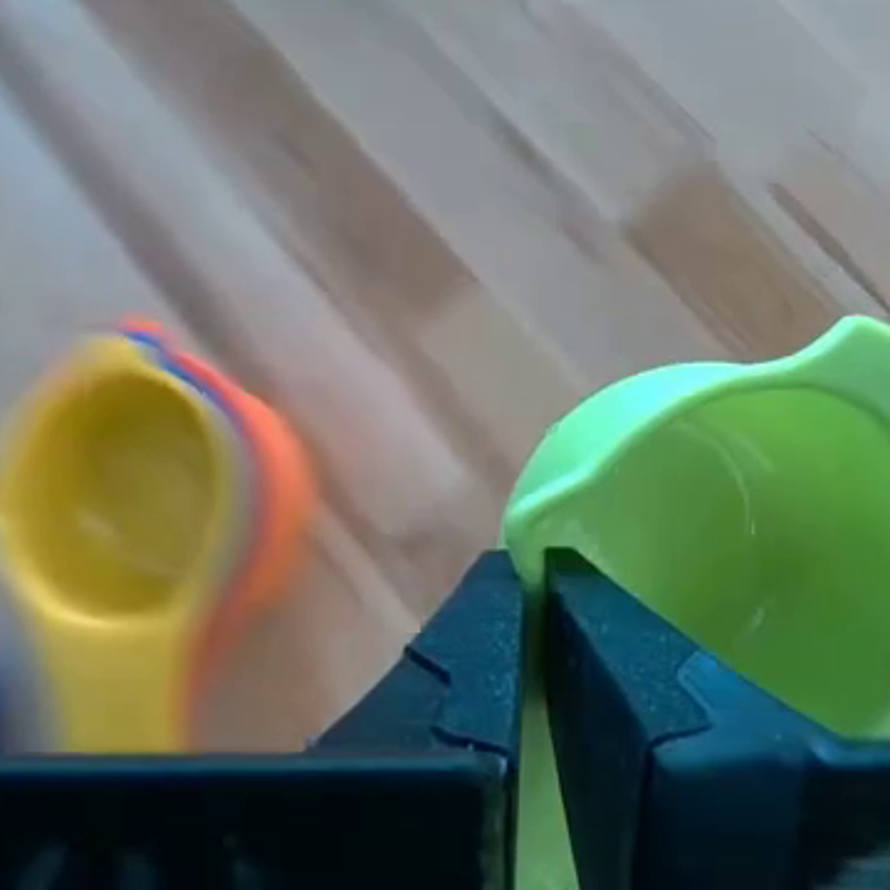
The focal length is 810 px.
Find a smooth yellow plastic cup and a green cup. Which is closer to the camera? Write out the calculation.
Smooth yellow plastic cup: at (102, 498), depth ≈ 23.8 cm
Green cup: at (745, 483), depth ≈ 12.9 cm
Compare the depths: 12.9 < 23.8
Answer: green cup
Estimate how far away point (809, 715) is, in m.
0.126
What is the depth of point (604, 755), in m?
0.071
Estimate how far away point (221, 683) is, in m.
0.269
